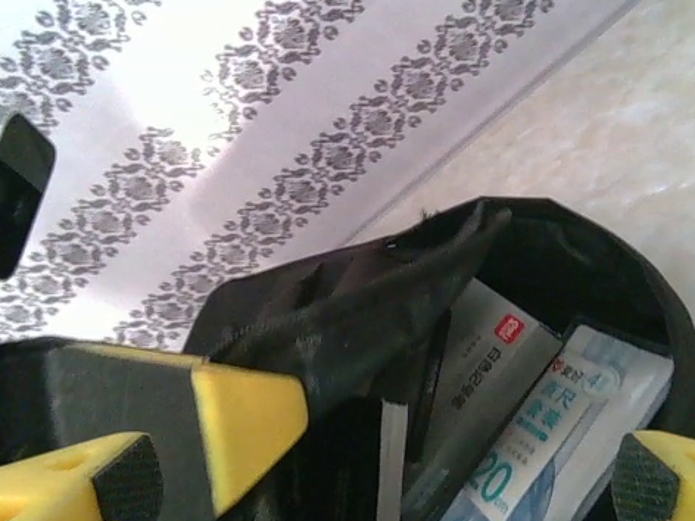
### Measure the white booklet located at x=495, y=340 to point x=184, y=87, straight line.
Around 43.3cm

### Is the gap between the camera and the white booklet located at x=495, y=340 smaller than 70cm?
Yes

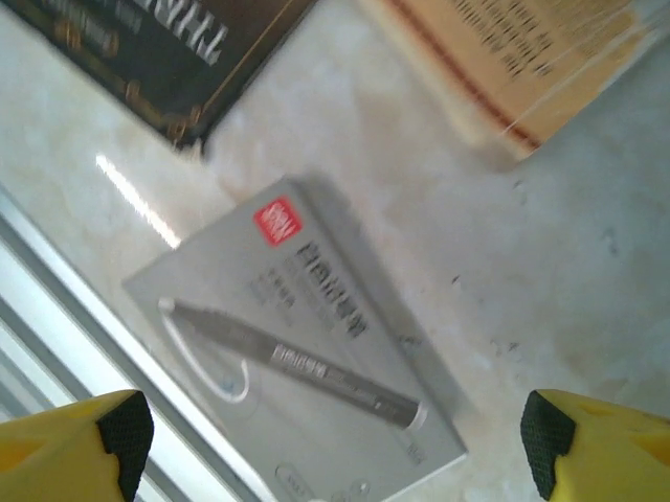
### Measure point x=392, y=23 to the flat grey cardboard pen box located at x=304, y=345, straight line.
Around 15.0cm

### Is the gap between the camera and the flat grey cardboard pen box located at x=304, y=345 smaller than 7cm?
No

